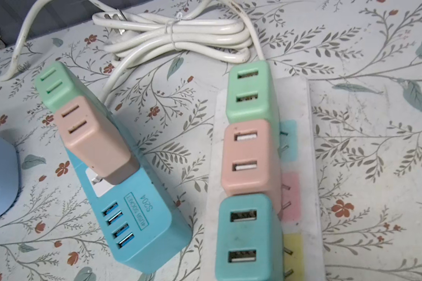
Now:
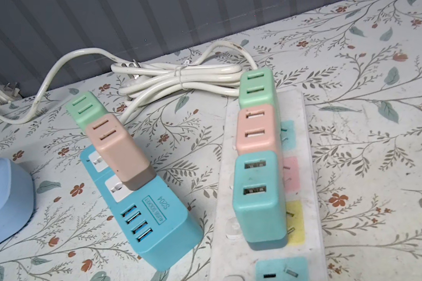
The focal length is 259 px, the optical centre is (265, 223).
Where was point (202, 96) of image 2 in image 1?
[199, 59]
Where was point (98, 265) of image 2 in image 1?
[84, 259]
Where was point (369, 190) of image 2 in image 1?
[380, 200]
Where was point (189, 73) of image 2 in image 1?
[182, 30]
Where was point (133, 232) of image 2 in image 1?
[114, 235]
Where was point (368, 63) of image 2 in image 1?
[398, 25]
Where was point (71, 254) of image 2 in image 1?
[57, 244]
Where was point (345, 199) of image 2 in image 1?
[350, 208]
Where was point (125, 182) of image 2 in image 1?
[104, 177]
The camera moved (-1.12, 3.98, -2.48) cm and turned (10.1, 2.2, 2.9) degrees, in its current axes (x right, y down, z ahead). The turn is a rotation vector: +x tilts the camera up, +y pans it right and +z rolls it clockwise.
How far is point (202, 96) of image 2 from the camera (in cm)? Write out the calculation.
Same point in image 1: (199, 59)
Lens distortion: small, but non-square pixels can throw off triangulation
Depth by eye ≈ 33.2 cm
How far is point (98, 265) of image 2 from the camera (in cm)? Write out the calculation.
Same point in image 1: (84, 259)
Lens distortion: small
With the camera's turn undone = (84, 259) rotated by (-10.1, -2.2, -2.9) degrees = (63, 319)
Disparity in y = 319 − 265 = 54 px
Pixels from centre = 319 − 223 = 96 px
Depth = (focal length × move down − pixels from centre × move ahead) / disparity = (259 × 3.98 − 96 × (-2.48)) / 54 = (1030.82 − (-238.08)) / 54 = 1268.9 / 54 = 23.5 cm
